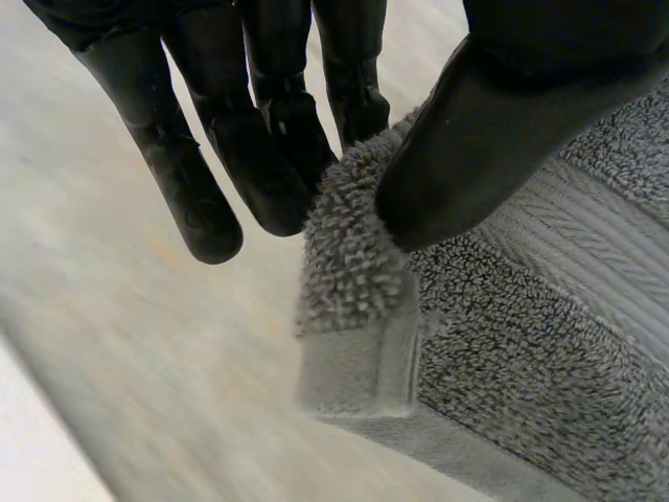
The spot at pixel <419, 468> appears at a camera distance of 47.9 centimetres.
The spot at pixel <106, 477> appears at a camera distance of 46.1 centimetres.
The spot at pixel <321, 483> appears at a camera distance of 47.6 centimetres.
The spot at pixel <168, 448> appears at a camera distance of 47.3 centimetres.
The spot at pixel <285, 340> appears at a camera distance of 50.1 centimetres.
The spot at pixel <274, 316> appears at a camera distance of 50.6 centimetres.
